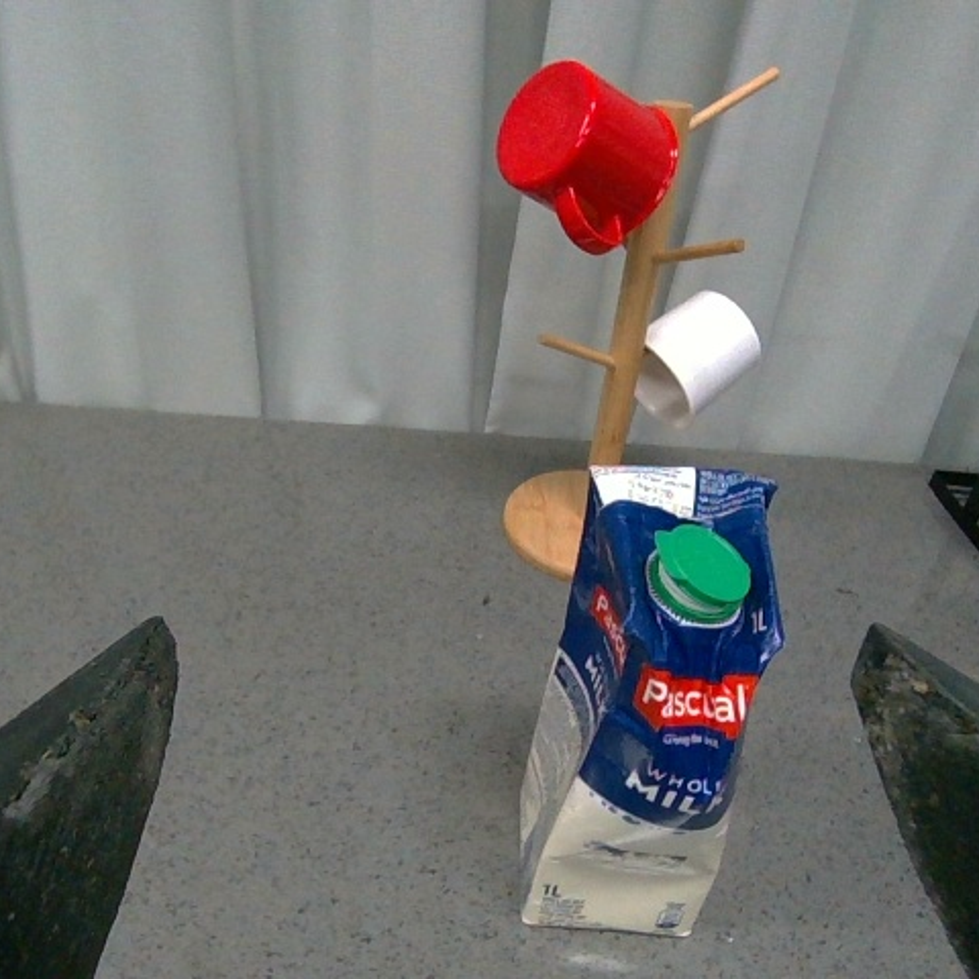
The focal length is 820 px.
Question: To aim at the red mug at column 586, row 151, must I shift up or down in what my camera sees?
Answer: up

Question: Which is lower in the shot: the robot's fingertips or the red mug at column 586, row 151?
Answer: the robot's fingertips

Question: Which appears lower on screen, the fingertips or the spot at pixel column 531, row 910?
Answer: the spot at pixel column 531, row 910

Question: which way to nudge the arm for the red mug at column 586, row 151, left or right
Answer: right

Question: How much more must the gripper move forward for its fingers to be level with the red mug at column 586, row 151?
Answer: 346 mm

